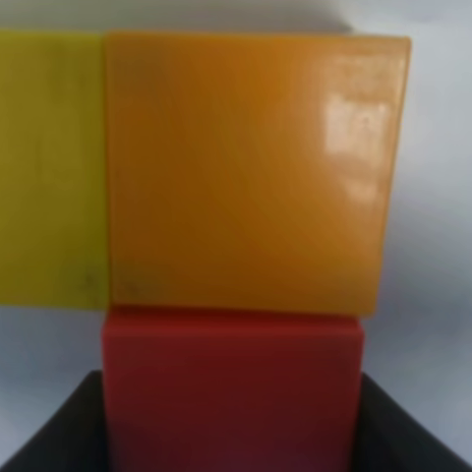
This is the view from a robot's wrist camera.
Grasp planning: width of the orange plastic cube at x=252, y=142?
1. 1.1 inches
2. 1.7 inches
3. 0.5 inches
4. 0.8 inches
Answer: 2
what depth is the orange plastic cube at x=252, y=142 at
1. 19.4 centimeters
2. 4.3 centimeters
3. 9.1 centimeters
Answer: 3
